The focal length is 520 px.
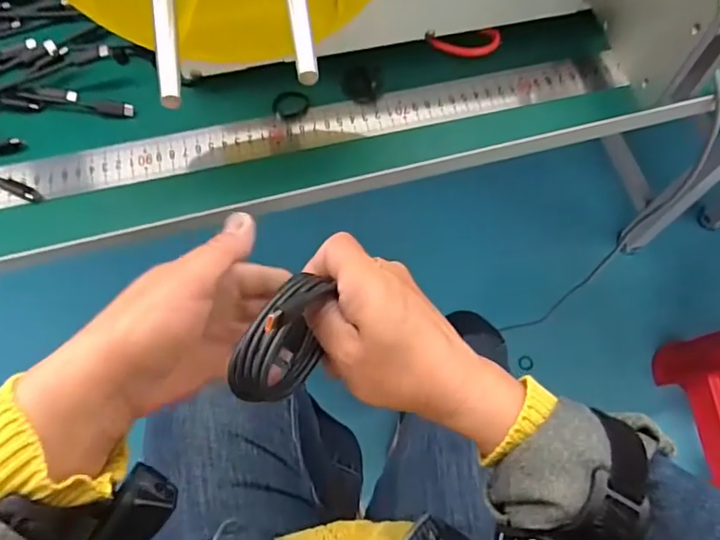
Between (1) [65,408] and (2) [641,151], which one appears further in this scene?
(2) [641,151]

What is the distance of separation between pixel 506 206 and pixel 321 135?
0.947m

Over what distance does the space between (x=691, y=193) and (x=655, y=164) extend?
0.101 m

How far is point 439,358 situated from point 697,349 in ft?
3.227

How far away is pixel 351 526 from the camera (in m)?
0.315

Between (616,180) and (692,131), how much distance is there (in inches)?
8.43

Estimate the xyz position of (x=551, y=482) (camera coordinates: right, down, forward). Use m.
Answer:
(0.087, 0.097, 0.235)

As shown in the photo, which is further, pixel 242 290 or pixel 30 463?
pixel 242 290

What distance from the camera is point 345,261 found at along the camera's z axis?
0.869 feet

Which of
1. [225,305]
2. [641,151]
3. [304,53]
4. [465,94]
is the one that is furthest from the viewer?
[641,151]

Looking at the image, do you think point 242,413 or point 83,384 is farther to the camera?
point 242,413

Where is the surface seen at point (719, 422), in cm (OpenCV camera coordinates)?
(62.0, 26.4, 89.0)

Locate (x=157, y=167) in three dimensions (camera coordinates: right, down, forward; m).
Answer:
(-0.151, -0.077, 0.387)

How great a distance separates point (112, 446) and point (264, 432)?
0.226 meters

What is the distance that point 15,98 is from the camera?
0.405 metres

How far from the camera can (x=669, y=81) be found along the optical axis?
33.4 centimetres

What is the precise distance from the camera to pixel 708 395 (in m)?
0.913

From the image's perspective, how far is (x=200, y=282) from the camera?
0.799 ft

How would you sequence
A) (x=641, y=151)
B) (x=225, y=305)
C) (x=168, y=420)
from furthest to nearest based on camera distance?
(x=641, y=151) → (x=168, y=420) → (x=225, y=305)

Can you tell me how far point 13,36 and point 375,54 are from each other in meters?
0.312

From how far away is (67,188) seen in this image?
0.383 metres

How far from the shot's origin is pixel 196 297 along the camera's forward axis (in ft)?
0.798

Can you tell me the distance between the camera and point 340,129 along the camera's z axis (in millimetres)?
398
